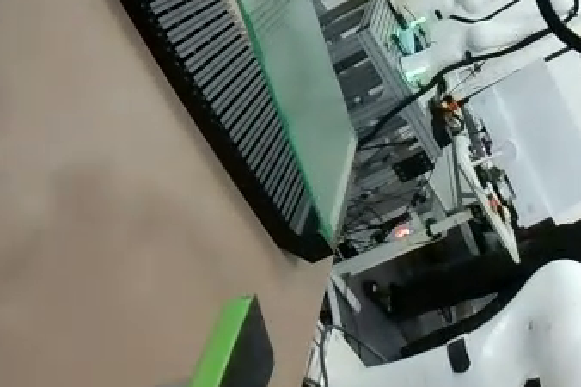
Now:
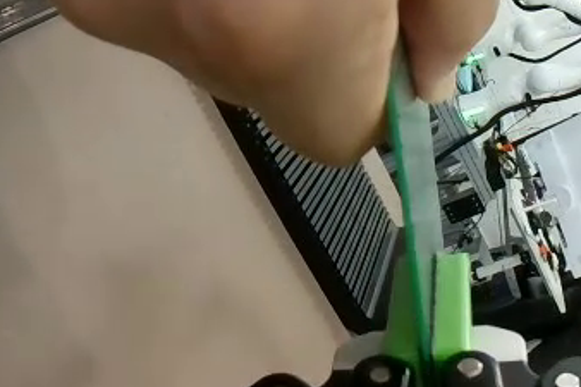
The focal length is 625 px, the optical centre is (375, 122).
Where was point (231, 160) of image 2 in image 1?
[163, 94]
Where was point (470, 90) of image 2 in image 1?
[412, 51]
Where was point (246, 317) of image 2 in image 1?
[180, 225]
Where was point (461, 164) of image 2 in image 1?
[409, 125]
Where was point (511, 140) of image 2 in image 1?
[456, 99]
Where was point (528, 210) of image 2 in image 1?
[476, 165]
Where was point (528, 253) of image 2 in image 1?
[479, 207]
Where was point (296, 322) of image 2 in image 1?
[228, 234]
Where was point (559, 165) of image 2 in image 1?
[503, 120]
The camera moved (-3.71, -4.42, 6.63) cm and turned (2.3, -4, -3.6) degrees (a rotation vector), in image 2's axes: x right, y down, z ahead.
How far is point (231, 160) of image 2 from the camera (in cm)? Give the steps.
In image 1: (163, 94)
Lens distortion: too large to triangulate
Depth by eye ≈ 48.8 cm
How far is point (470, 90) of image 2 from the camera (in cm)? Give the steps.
In image 1: (412, 51)
Lens distortion: small
Corrected for the turn = (412, 51) rotated by (-2.3, 4, 3.6) degrees = (459, 80)
Parallax in x = 459 - 470 = -11 px
Pixels from centre = 459 - 375 = 84 px
Depth = (focal length * move right - pixels from centre * move ahead) / parallax = (625 * (-3.71) - 84 * 6.63) / (-11) = (-2318.75 - 556.92) / (-11) = -2875.67 / (-11) = 261.4 cm
